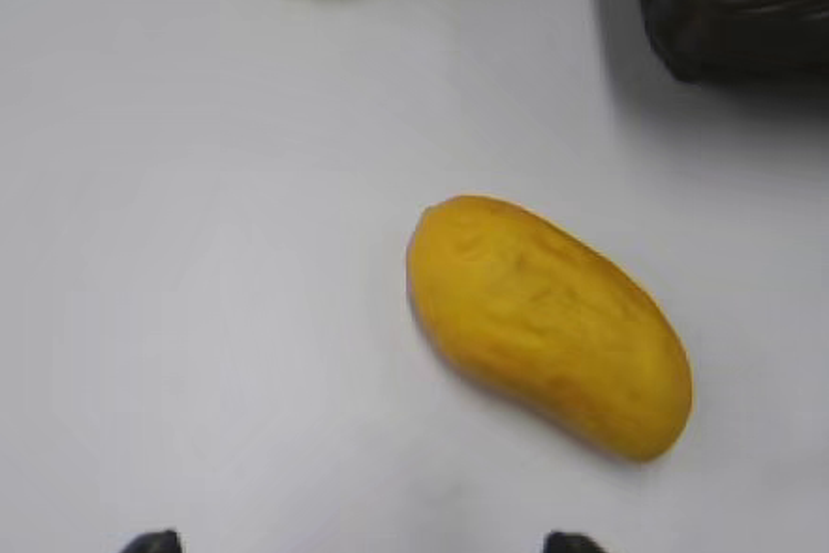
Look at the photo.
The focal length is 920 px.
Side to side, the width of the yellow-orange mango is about 6.4 centimeters.
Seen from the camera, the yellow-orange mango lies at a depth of 33.0 centimeters.
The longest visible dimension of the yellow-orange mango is 12.0 centimeters.
